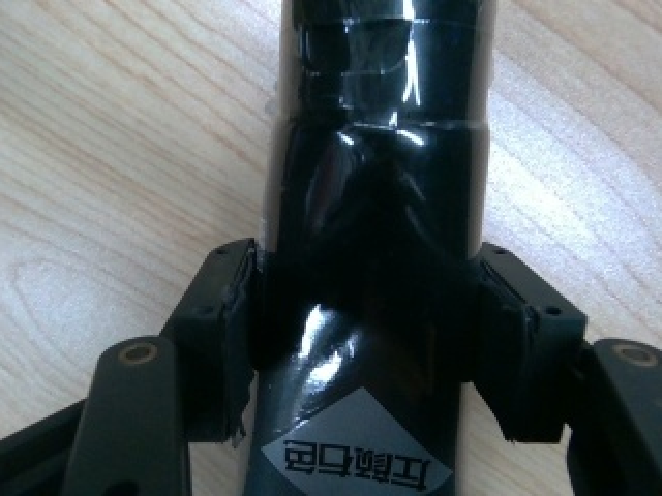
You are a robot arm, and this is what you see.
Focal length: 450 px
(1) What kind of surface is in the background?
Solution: A light wood-grain surface
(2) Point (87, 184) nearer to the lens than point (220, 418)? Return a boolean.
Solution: false
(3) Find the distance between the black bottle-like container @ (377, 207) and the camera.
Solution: 0.070 meters.
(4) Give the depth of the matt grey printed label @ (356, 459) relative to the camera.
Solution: It's roughly 0.075 meters from the lens.
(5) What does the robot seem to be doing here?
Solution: It seems to be gripping a shiny black object between its two fingers.
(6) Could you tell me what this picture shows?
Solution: Two black gripper fingers are on either side of a glossy black wrapped item with a grey diamond-shaped label, above a pale wood-grain surface.
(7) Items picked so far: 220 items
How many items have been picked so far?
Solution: 220 items
